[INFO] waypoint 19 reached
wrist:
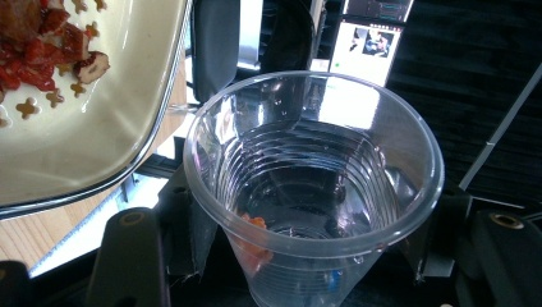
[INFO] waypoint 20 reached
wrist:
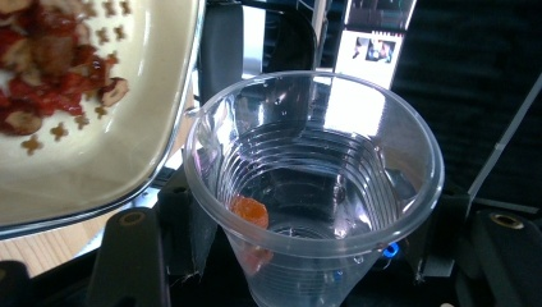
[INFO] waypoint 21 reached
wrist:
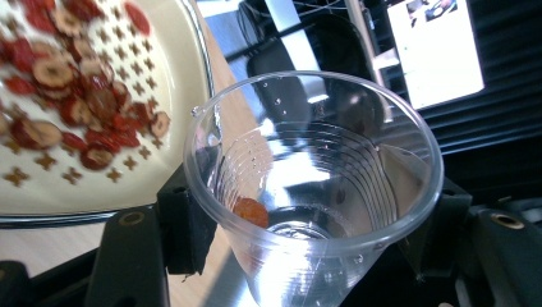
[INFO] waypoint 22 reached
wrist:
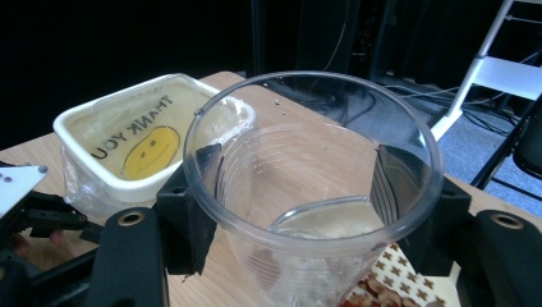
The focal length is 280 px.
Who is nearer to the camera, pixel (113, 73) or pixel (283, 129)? pixel (283, 129)
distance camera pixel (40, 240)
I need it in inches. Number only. 13.2
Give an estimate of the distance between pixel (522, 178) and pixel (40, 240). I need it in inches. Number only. 67.3
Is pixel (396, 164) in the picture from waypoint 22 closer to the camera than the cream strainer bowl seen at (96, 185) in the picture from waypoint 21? yes
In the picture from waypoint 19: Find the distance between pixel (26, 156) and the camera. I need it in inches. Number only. 3.7
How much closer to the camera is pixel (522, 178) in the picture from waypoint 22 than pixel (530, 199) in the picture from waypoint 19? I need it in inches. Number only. 50.1
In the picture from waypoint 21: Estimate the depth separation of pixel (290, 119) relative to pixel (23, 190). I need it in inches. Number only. 1.4
